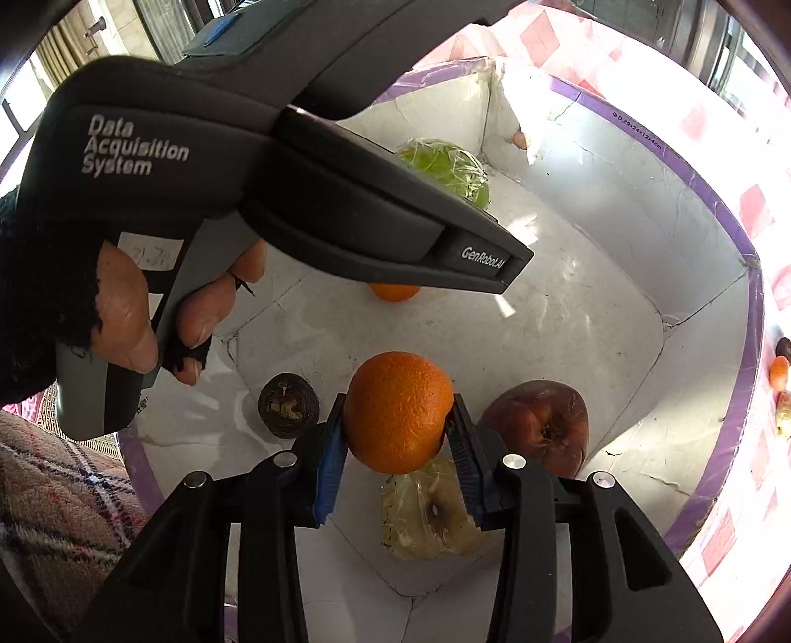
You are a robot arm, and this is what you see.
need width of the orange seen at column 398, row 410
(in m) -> I'd say 0.034 meters.
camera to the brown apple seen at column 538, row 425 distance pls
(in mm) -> I'd say 129 millimeters.
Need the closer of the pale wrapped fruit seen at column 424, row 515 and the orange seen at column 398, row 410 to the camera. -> The orange, by the look of it.
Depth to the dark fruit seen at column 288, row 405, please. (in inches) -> Its depth is about 6.8 inches.
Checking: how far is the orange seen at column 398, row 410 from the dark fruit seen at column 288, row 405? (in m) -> Somewhere around 0.105 meters.
